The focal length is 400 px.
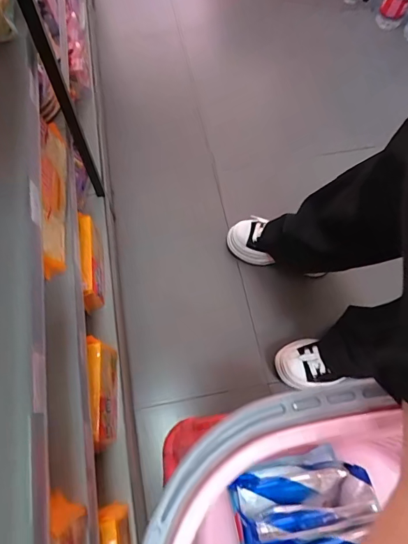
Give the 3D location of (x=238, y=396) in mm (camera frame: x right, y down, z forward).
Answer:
(77, 282, 941)

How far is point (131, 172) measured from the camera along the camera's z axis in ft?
6.544

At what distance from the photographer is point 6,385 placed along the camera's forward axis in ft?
1.799

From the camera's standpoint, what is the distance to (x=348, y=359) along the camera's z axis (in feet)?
2.907

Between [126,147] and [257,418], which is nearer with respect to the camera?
[257,418]

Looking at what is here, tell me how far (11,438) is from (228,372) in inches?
20.82

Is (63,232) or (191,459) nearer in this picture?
(191,459)

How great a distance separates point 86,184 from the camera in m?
0.949

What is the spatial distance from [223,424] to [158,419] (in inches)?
27.67

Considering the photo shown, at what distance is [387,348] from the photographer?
0.208 metres

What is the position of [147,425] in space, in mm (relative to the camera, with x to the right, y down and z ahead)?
(-126, 336, 897)

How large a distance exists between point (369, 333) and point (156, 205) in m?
1.630

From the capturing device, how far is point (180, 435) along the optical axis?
2.879 ft

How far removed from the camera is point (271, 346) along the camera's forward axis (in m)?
0.992

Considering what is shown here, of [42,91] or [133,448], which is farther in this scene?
[133,448]

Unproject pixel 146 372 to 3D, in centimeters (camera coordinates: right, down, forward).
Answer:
(-13.7, 23.4, 94.9)

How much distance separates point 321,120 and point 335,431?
206.1cm

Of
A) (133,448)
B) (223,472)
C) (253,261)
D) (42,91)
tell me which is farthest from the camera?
(253,261)

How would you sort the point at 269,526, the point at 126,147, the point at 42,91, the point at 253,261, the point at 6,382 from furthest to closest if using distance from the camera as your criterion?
1. the point at 126,147
2. the point at 253,261
3. the point at 42,91
4. the point at 6,382
5. the point at 269,526

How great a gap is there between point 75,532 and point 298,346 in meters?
0.594

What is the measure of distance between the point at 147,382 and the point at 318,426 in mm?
735

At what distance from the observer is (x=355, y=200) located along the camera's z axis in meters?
0.730

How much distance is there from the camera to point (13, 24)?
1.695 ft
